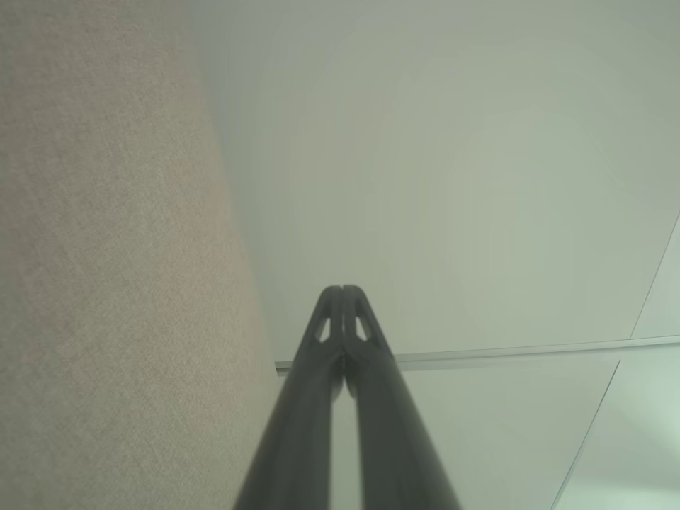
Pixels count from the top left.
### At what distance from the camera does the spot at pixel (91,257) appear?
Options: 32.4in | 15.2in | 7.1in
7.1in

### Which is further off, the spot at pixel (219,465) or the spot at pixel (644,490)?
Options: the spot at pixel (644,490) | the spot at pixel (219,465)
the spot at pixel (644,490)

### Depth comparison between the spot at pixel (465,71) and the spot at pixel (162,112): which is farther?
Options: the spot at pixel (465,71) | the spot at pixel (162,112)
the spot at pixel (465,71)

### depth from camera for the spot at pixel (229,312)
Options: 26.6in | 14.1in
14.1in

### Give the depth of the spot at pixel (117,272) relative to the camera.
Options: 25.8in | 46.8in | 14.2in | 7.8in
7.8in

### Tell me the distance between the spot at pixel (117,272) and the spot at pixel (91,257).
0.8in

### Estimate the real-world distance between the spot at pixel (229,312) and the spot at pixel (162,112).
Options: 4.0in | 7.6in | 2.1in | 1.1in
7.6in

